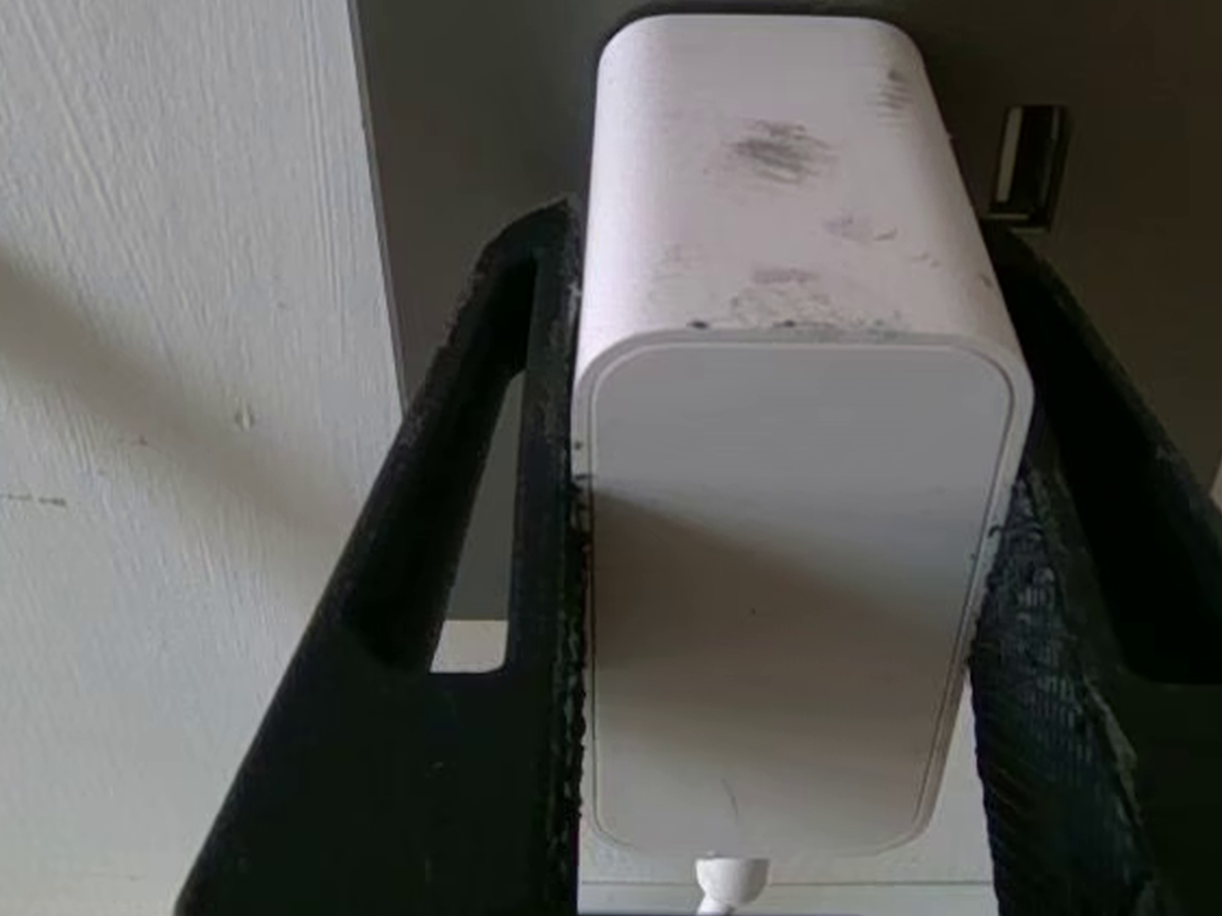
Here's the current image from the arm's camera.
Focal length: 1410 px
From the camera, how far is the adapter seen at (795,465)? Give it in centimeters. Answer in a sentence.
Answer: The camera is separated from the adapter seen at (795,465) by 9.4 centimeters.
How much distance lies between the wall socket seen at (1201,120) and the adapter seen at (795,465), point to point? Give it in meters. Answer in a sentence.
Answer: The direct distance between the wall socket seen at (1201,120) and the adapter seen at (795,465) works out to 0.059 meters.
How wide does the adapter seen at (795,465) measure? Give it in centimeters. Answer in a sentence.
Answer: Width-wise, the adapter seen at (795,465) comes in at 3.0 centimeters.
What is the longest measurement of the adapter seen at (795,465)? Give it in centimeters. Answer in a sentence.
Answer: Taking its longest dimension, the adapter seen at (795,465) measures about 7.1 centimeters.
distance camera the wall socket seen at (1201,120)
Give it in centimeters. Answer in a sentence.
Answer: From where the picture was taken, the wall socket seen at (1201,120) is about 12.7 centimeters away.
